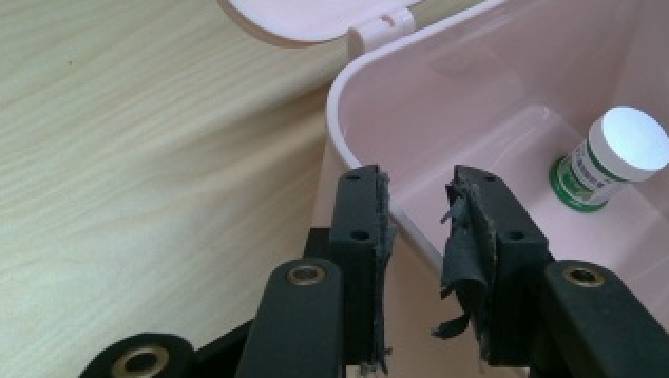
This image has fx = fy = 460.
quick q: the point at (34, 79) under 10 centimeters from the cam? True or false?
false

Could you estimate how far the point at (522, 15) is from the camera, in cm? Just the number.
17.6

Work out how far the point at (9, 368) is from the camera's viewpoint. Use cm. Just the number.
19.4

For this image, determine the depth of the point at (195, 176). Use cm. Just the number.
24.4

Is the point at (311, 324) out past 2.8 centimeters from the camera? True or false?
true

